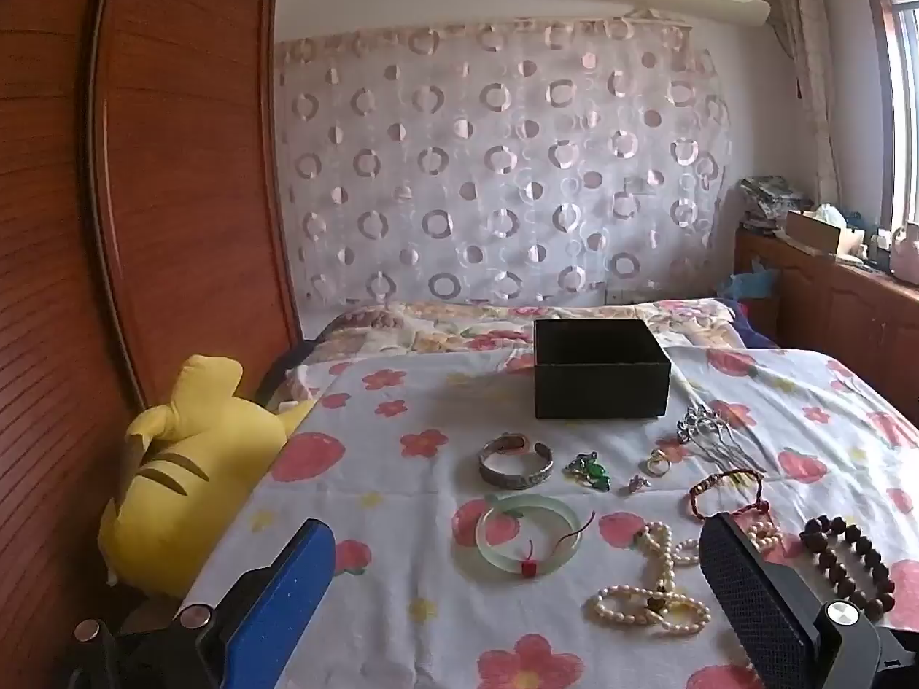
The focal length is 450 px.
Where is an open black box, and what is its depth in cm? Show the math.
Position in the image: (601, 369)
Opposite edges: (533, 369), (671, 369)
Apparent size = 671 - 533 = 138 px
True size ≈ 12.6 cm
Distance = focal length * true size / apparent size = 450 * 12.6 / 138 = 41.1 cm
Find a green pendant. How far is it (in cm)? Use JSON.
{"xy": [590, 471], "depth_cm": 35.0}
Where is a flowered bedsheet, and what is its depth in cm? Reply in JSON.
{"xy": [446, 628], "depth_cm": 22.8}
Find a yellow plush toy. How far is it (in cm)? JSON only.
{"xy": [176, 482], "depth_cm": 46.2}
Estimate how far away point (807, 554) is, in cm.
25.1
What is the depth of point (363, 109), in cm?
174.9
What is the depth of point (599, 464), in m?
0.361
